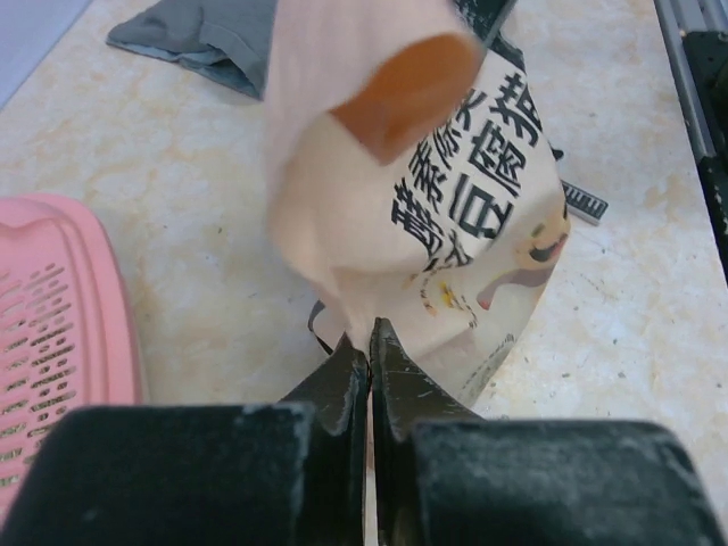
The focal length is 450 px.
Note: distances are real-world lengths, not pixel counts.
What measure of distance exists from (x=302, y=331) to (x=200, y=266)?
0.106 meters

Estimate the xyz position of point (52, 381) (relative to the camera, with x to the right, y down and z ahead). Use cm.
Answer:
(-16.4, 5.6, 22.7)

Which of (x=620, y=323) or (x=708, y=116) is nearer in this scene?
(x=620, y=323)

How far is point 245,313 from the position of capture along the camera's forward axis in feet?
1.118

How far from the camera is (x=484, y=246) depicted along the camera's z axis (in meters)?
0.173

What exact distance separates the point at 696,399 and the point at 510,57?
0.261 metres

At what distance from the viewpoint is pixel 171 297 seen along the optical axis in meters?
0.351

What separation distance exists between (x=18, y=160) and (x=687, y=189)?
627mm

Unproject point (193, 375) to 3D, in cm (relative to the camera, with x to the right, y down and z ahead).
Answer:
(-12.6, 7.3, 31.8)

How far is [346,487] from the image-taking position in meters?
0.057

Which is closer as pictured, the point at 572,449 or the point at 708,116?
the point at 572,449

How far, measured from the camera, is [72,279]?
0.831 feet

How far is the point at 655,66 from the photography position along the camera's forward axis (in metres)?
0.464

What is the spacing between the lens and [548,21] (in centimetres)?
51.2

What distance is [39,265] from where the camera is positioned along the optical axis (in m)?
0.261

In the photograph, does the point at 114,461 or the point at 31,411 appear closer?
the point at 114,461

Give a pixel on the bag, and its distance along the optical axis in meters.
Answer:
(455, 216), 0.165 meters

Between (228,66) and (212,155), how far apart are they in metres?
0.121
